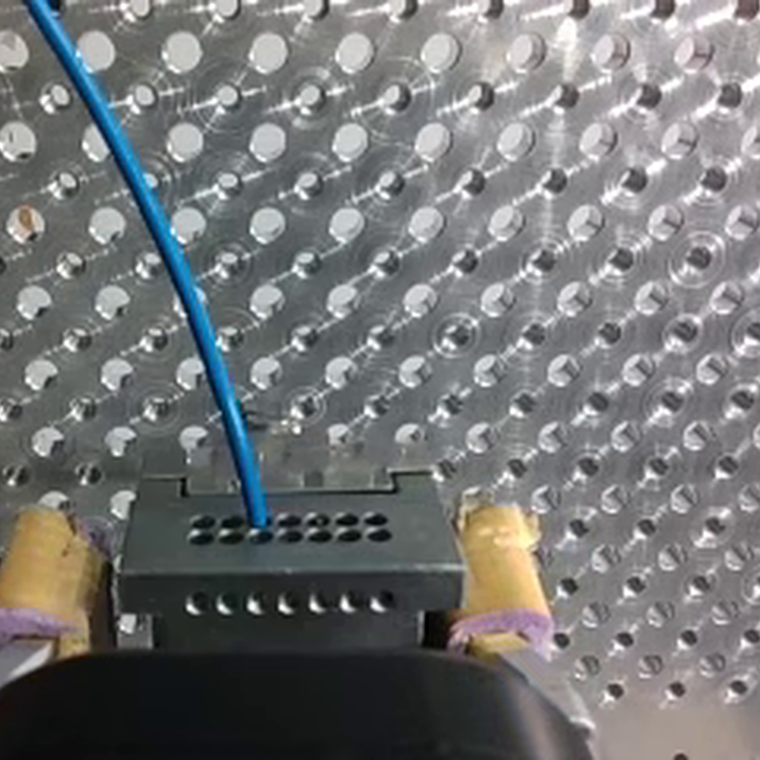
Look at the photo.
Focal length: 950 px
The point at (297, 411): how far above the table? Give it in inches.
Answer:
Roughly 0.0in
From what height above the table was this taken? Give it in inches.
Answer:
Roughly 9.2in
